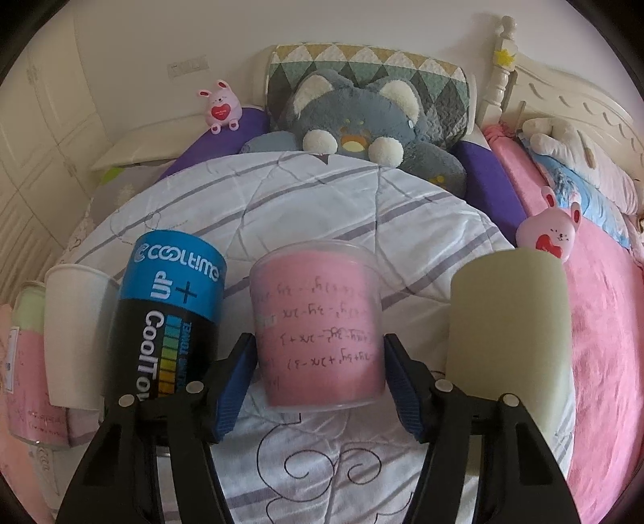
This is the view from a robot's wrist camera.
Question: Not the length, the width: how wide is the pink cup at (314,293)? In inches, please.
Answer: Around 2.1in across.

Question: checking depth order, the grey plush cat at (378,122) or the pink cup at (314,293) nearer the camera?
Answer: That's the pink cup.

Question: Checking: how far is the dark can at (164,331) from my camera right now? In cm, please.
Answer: Depth: 9.0cm.

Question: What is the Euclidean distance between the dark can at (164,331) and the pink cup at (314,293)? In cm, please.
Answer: roughly 6.7cm

